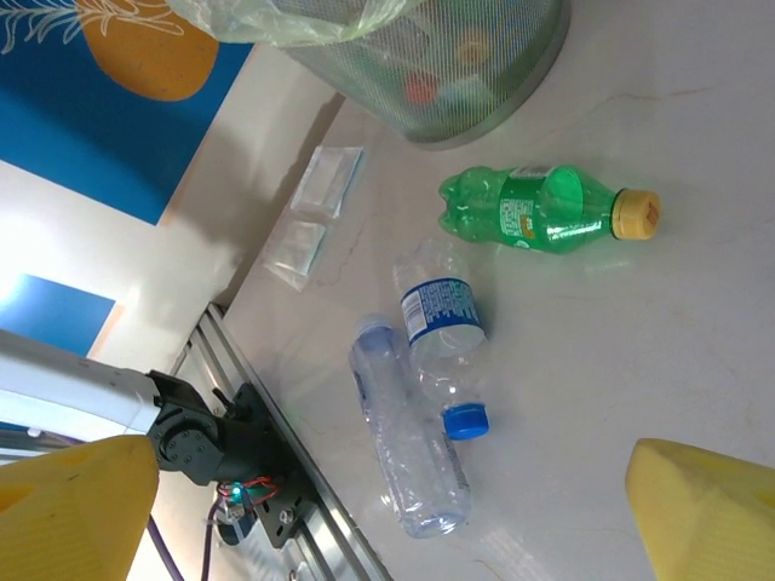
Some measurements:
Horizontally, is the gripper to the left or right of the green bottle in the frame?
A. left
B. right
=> A.
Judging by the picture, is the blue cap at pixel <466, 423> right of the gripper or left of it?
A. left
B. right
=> B.
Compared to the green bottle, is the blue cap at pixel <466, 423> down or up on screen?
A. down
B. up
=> A.
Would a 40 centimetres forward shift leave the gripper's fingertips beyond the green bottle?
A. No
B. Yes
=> B.
